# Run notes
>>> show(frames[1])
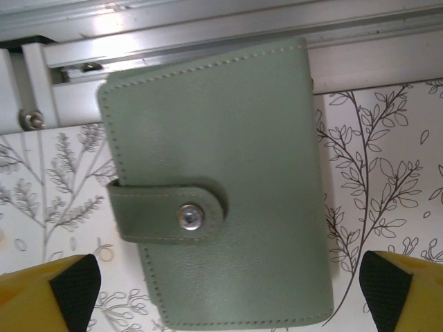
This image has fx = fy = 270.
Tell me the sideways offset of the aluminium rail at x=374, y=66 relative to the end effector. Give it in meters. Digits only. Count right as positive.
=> 0.056
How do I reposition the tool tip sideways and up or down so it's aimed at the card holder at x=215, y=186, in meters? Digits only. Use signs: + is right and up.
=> [-0.005, 0.023]
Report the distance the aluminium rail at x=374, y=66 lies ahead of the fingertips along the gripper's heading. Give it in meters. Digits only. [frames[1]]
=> 0.041
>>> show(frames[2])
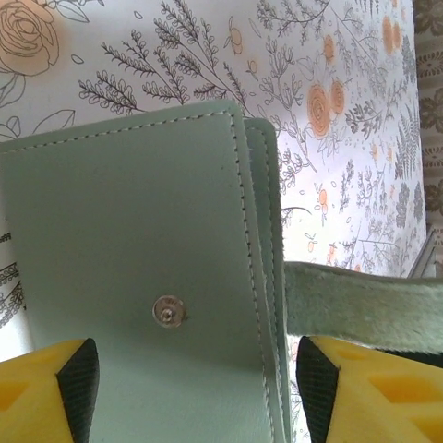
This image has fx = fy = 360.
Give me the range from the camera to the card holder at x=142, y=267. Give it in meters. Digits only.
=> 0.097
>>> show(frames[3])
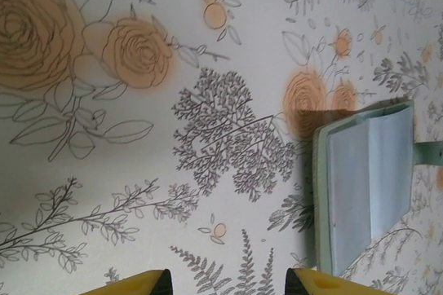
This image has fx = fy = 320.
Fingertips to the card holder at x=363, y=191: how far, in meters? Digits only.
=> 0.162
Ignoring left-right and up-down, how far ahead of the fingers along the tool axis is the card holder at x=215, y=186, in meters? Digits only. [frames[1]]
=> 0.015
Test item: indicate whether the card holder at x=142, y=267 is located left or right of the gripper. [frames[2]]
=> left
